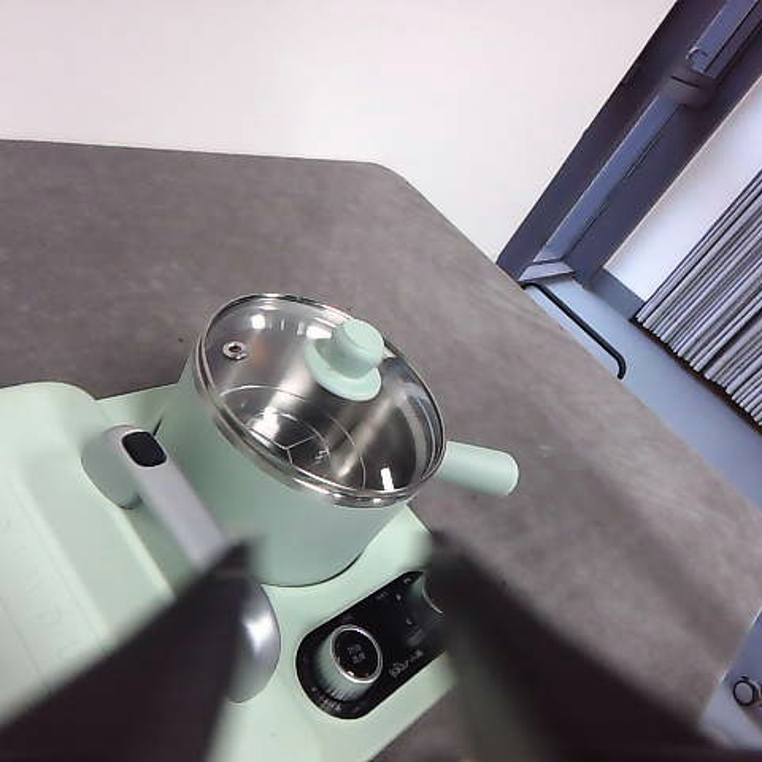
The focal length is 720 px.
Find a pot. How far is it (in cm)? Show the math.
Position in the image: (318, 424)
Opposite edges: (231, 303), (387, 521)
Size in pixels = sqrt((387 - 231)^2 + (521 - 303)^2) = 268 px
True size ≈ 15.7 cm
Distance from the camera = focal length * true size / size in pixels = 720 * 15.7 / 268 = 42.2 cm
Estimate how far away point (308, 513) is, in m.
0.37
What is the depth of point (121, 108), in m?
0.76
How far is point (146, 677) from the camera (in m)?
0.08
